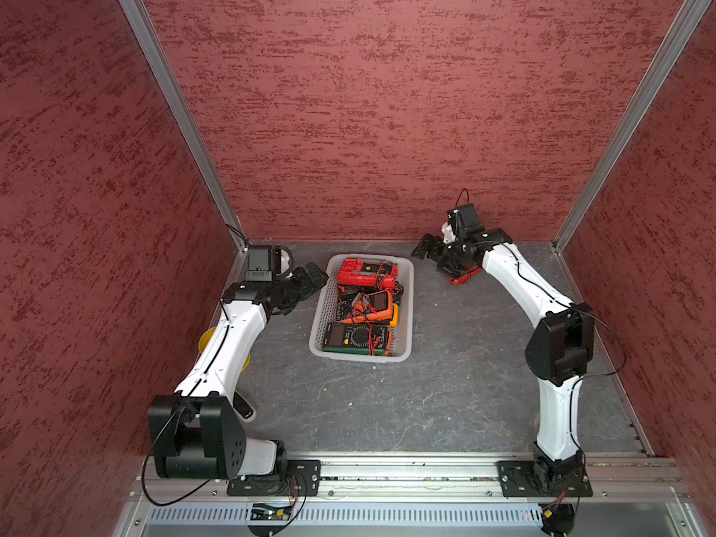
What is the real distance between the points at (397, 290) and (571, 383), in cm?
53.7
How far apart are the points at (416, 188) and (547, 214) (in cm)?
48.5
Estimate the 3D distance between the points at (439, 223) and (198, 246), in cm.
79.1
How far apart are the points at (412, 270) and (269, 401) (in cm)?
53.7
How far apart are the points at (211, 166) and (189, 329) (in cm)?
49.1
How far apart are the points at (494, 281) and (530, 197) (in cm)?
30.6
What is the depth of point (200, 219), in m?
1.00
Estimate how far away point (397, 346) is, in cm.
95.4
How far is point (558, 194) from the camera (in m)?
1.11
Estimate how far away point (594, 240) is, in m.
1.08
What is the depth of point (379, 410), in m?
0.86
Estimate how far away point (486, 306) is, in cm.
106.3
